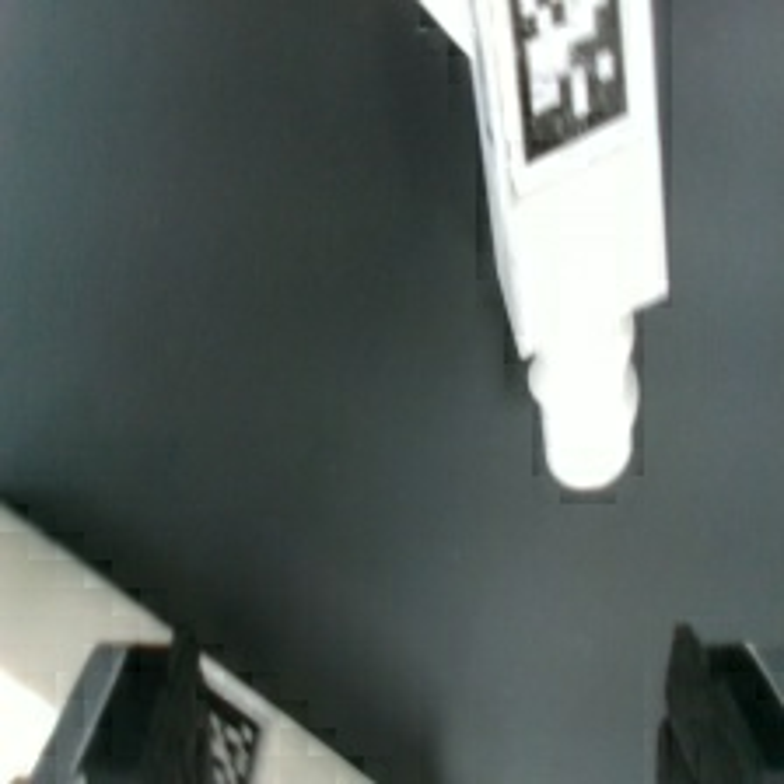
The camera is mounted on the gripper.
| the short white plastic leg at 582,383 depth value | 13.1 cm |
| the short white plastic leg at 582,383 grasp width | 2.1 cm |
